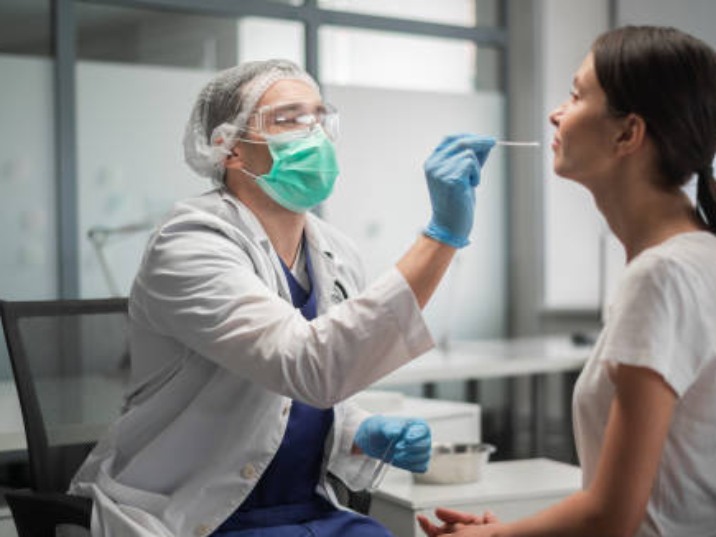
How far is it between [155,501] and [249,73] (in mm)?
784

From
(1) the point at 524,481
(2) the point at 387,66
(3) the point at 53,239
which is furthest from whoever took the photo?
(2) the point at 387,66

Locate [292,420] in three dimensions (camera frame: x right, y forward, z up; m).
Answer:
(-0.11, 1.75, -0.26)

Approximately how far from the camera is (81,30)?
417cm

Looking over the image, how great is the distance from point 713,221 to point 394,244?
374 cm

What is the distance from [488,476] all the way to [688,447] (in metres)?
1.25

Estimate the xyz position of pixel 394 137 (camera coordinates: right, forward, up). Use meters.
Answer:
(0.18, 5.06, 0.64)

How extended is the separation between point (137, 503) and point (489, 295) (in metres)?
3.95

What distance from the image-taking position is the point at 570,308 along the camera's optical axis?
17.2ft

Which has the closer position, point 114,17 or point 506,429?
point 114,17

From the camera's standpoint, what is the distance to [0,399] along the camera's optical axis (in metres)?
3.11

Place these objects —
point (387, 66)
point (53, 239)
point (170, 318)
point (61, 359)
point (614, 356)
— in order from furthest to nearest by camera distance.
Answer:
point (387, 66) → point (53, 239) → point (61, 359) → point (170, 318) → point (614, 356)

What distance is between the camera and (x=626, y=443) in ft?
3.77

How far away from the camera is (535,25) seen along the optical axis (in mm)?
5336

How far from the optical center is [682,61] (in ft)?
4.09

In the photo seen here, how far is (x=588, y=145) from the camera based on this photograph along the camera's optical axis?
133 centimetres

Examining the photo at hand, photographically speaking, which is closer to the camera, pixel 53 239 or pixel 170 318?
pixel 170 318

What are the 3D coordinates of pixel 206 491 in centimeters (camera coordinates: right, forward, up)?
(-24, 162, -35)

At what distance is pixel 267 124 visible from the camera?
1886 millimetres

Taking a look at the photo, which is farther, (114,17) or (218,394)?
(114,17)

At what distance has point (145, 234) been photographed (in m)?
4.31

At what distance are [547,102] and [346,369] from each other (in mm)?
4021

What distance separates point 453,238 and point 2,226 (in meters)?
2.86
